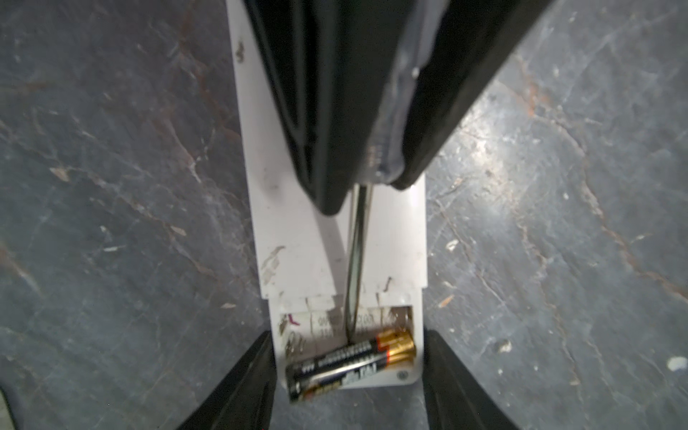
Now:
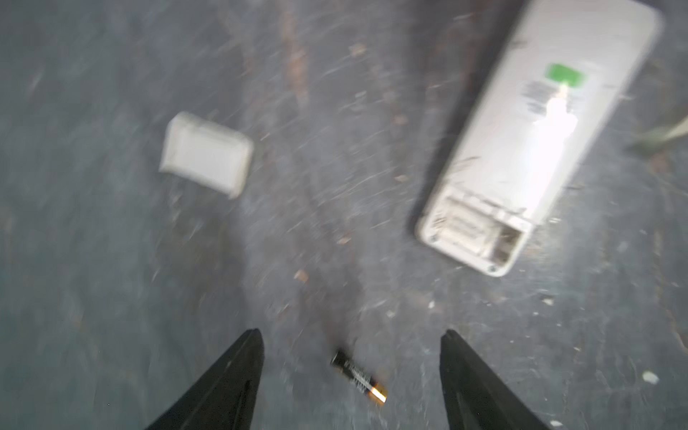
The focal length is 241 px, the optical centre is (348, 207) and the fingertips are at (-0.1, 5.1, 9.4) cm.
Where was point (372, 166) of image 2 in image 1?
[179, 313]
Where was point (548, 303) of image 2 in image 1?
[507, 350]
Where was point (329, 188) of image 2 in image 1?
[143, 373]
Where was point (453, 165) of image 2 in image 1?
[260, 273]
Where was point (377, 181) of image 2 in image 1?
[199, 328]
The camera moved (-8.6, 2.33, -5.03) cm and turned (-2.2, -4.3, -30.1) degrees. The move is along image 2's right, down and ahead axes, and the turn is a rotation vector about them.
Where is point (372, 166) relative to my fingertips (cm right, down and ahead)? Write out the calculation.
Same point in image 1: (179, 313)
Lens distortion: small
Corrected for the turn = (179, 313) rotated by (2.2, 4.3, 30.1) degrees = (180, 209)
Disparity in x = 180 - 372 = -192 px
Pixels from centre = 180 - 348 = -168 px
Depth = (focal length * move right - pixels from centre * move ahead) / disparity = (241 * (-8.6) - (-168) * (-5.03)) / (-192) = (-2072.6 - 845.04) / (-192) = -2917.64 / (-192) = 15.2 cm
Right of the camera: about 1.5 cm
Down from the camera: about -2.4 cm
Offset = (right, down, depth) - fingertips = (1.5, -2.4, 15.2) - (-0.1, 5.1, 9.4) = (1.6, -7.5, 5.8) cm
Between the fingers? no
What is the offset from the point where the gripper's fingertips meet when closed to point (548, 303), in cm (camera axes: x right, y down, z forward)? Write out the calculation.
Same point in image 1: (507, 350)
Lens distortion: small
Corrected for the turn = (507, 350) rotated by (2.2, 4.3, 30.1) degrees = (434, 409)
Disparity in x = 434 - 548 = -114 px
Pixels from centre = 434 - 348 = 86 px
Depth = (focal length * move right - pixels from centre * move ahead) / disparity = (241 * (-8.6) - 86 * (-5.03)) / (-114) = (-2072.6 - (-432.58)) / (-114) = -1640.02 / (-114) = 14.4 cm
Right of the camera: about 11.9 cm
Down from the camera: about 5.4 cm
Offset = (right, down, depth) - fingertips = (11.9, 5.4, 14.4) - (-0.1, 5.1, 9.4) = (12.0, 0.3, 5.0) cm
Between the fingers? no
